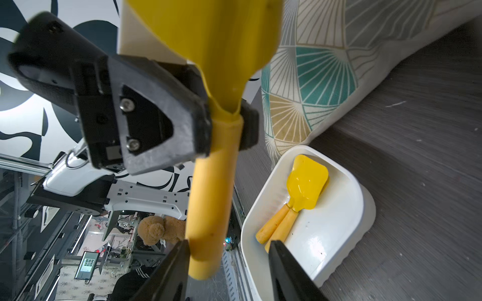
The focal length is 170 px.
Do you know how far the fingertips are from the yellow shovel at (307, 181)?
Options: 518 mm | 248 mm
248 mm
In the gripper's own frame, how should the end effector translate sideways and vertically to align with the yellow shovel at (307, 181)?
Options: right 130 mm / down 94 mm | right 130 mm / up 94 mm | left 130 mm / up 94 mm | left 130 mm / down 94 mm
right 130 mm / down 94 mm
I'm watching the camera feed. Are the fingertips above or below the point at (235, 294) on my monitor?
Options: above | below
above
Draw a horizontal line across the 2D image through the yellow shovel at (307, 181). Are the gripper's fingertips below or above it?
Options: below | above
below
